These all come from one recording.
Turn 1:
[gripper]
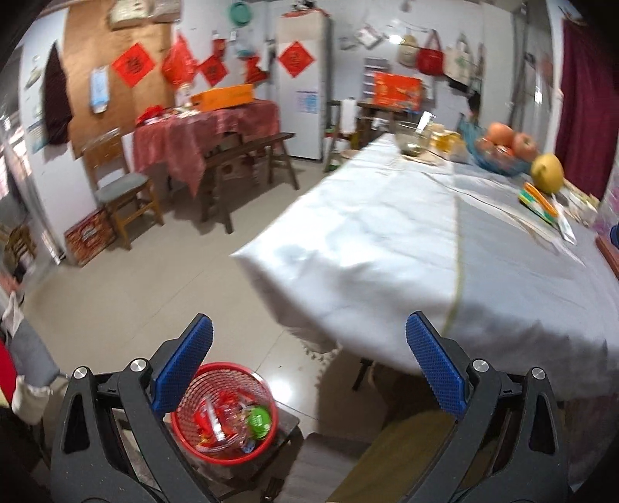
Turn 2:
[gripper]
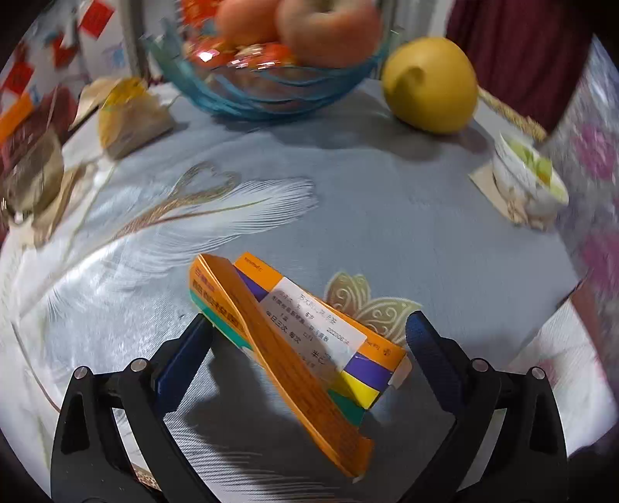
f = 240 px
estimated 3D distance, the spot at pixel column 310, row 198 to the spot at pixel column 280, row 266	0.06 meters
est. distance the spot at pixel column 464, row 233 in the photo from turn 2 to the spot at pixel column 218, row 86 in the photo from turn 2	0.25 meters
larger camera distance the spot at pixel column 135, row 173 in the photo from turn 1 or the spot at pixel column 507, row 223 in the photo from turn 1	The spot at pixel column 135, row 173 in the photo from turn 1
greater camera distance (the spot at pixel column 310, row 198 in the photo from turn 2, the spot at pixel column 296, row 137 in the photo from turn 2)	The spot at pixel column 296, row 137 in the photo from turn 2
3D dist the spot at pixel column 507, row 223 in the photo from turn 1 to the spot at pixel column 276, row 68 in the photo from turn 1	3.10 meters
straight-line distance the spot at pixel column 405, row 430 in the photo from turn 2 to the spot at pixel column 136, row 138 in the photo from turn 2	0.34 meters
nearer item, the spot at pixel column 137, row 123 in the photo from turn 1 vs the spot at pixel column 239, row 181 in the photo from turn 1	The spot at pixel column 137, row 123 in the photo from turn 1
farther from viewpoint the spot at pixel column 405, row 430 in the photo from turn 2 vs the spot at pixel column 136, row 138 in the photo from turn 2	The spot at pixel column 136, row 138 in the photo from turn 2
